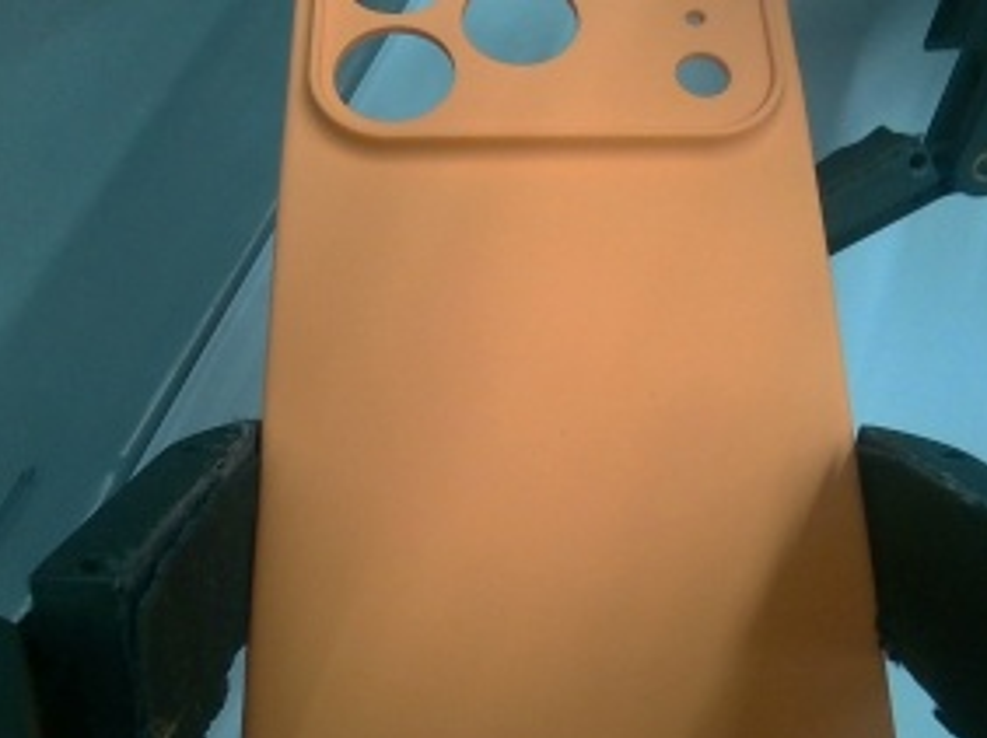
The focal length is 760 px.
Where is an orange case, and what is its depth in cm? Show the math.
Pixel: (565, 655)
Edge pixels: (267, 419), (848, 419)
Apparent size = 848 - 267 = 581 px
Physical size ≈ 6.6 cm
Distance from the camera = focal length × physical size / apparent size = 760 × 6.6 / 581 = 8.6 cm
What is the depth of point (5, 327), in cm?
17.0
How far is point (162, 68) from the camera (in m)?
0.19
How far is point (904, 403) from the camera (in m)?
0.19
